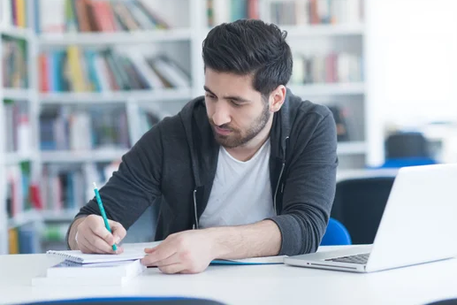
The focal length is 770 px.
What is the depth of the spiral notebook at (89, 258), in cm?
156.6
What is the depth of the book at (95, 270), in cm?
144.6
